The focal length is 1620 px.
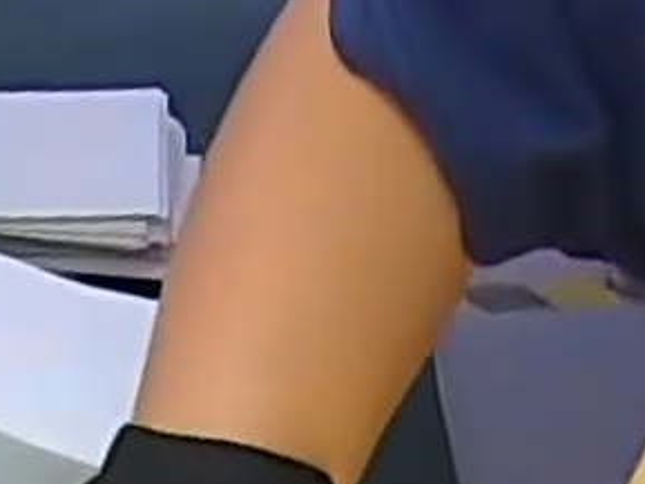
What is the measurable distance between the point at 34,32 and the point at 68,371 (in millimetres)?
317

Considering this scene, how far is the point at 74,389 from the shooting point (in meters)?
0.57

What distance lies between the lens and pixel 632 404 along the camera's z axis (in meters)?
0.62

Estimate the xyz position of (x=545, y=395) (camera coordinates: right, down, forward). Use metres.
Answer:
(0.084, 0.058, 0.615)

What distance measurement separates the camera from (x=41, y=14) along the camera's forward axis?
85.4cm

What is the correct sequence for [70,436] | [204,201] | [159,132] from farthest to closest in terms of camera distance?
[159,132], [70,436], [204,201]

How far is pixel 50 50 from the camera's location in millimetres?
863

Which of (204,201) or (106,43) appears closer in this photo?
(204,201)

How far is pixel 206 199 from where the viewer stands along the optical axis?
38.3cm

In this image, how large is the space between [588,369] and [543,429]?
0.03m

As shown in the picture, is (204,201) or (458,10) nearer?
(458,10)

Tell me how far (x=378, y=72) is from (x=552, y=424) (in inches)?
11.41

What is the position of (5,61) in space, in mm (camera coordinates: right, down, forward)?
(-169, -97, 856)

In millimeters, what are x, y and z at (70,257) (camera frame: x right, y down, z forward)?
(-111, 7, 709)

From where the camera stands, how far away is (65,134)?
2.420 feet

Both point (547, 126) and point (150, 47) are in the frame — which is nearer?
point (547, 126)

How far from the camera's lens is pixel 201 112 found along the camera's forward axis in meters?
0.92

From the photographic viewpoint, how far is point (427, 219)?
36.1 centimetres

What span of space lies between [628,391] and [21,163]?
0.969 feet

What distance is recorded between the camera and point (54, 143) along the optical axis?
73.8 cm

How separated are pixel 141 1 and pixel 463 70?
1.806ft

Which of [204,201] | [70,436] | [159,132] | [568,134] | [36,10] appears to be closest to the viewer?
[568,134]

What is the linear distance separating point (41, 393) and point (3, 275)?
0.06 m
